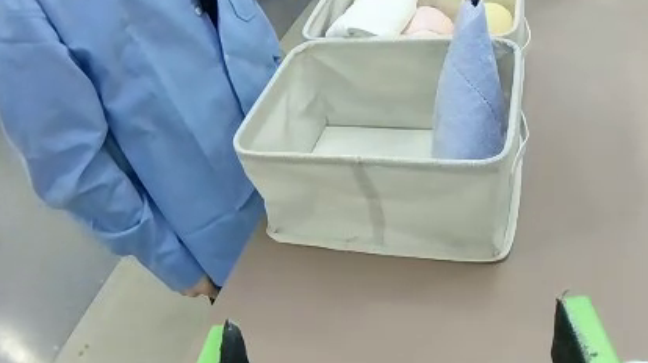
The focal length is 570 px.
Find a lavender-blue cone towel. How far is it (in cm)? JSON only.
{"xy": [470, 82], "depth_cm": 57.9}
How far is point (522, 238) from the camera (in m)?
0.585
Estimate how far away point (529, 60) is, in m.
0.829
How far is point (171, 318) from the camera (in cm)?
169.9
